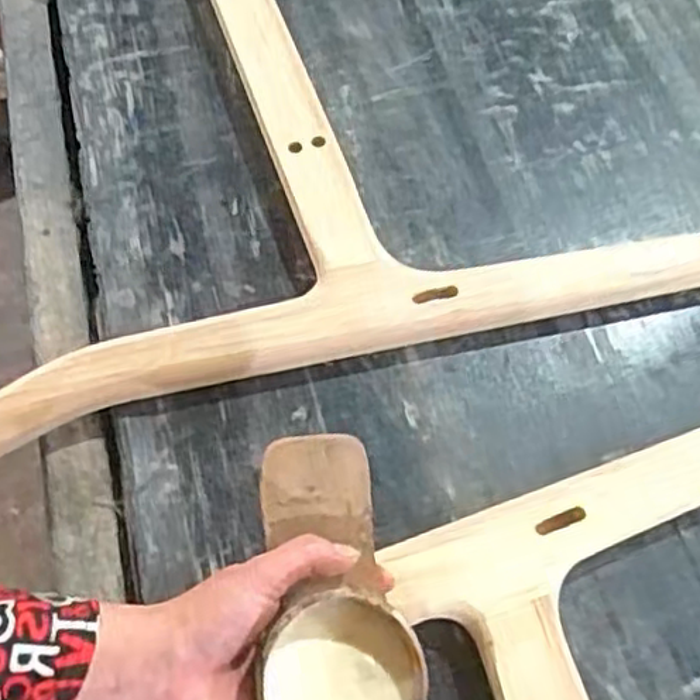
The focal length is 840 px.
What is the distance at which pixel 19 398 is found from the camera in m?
0.565

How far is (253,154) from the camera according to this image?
697 mm

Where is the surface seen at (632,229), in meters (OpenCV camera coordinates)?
(0.229, -0.098, 0.683)

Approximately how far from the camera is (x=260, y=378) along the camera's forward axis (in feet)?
2.001

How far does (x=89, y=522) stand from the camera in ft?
1.877

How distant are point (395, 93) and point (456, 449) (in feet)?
1.080

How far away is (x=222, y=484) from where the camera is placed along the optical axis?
22.80 inches

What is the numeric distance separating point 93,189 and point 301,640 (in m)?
0.404

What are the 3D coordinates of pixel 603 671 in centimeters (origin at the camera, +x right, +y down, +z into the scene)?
(15.5, 19.6, 53.8)

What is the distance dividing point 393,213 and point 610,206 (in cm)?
17.9

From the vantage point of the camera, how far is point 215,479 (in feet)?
1.902

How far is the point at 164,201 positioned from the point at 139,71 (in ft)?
0.476

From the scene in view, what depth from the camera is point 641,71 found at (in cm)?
75.4

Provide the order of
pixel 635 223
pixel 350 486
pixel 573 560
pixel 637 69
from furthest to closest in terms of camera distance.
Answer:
pixel 637 69
pixel 635 223
pixel 573 560
pixel 350 486

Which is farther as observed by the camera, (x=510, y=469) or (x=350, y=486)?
(x=510, y=469)

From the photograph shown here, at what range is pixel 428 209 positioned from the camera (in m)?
0.684

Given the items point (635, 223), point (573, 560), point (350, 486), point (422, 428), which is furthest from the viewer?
point (635, 223)

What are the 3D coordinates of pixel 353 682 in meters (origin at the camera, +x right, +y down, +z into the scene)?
(0.001, 0.164, 0.433)

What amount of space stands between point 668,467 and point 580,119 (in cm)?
32.3

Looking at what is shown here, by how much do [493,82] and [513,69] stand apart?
0.025 m

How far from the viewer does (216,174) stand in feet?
2.248

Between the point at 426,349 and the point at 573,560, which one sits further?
the point at 426,349

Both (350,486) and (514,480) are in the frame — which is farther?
(514,480)
